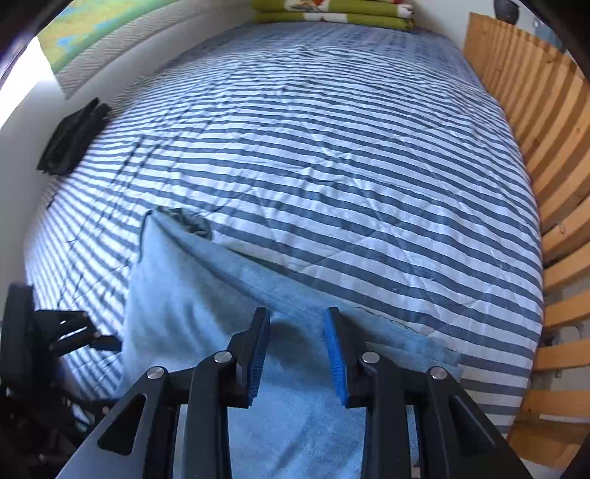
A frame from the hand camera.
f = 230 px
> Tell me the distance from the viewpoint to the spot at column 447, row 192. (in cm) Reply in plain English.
The z-distance from the camera to the spot at column 447, row 192 is 20.4 cm.
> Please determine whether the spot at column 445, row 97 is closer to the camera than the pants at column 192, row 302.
No
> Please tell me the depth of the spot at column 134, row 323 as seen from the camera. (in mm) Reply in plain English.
Relative to the camera, the spot at column 134, row 323 sits at a depth of 168 mm.
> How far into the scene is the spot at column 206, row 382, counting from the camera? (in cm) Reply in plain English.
The spot at column 206, row 382 lies at roughly 6.3 cm from the camera.
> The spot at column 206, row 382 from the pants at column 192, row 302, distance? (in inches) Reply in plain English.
Straight-line distance, the spot at column 206, row 382 to the pants at column 192, row 302: 4.4 in.
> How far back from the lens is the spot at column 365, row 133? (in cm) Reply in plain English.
The estimated depth of the spot at column 365, row 133 from the camera is 25.1 cm.
